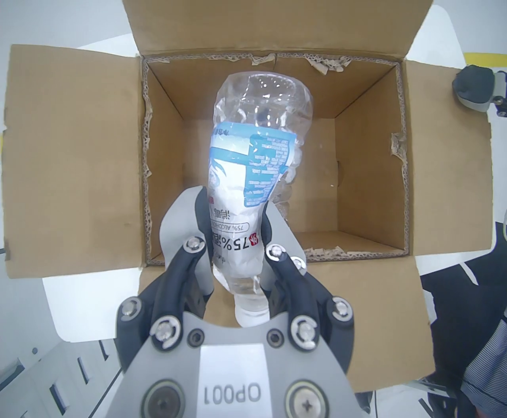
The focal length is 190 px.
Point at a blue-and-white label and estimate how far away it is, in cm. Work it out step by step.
Pixel: (264, 151)
Edge pixels: (243, 194), (256, 126)
Size in the image = sqrt((256 - 243)**2 + (194 - 126)**2) = 69 px
Physical size ~ 3.2 cm
Depth = focal length * physical size / size in the image = 190 * 3.2 / 69 = 8.8 cm
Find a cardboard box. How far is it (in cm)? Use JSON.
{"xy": [104, 138], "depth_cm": 18.5}
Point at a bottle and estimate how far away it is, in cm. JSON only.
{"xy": [243, 135], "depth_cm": 8.4}
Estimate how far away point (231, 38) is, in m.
0.188
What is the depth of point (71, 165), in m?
0.173
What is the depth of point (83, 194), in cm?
17.8
